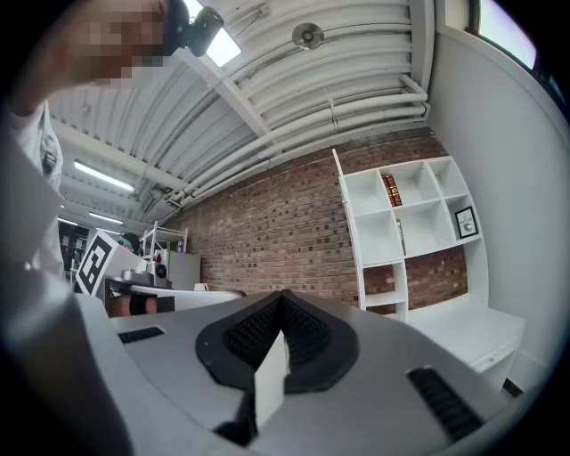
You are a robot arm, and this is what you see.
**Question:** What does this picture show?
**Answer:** A wide-angle view past a grey gripper of a room with a brick wall, white shelves holding a few items, a white ceiling with exposed pipes, and a person at the left edge.

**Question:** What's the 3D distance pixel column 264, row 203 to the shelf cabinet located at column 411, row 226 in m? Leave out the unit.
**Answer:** 1.48

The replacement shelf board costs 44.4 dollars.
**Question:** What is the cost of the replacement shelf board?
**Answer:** The replacement shelf board costs 44.4 dollars.

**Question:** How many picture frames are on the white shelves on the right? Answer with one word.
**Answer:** One

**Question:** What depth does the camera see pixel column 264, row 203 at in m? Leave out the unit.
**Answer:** 1.59

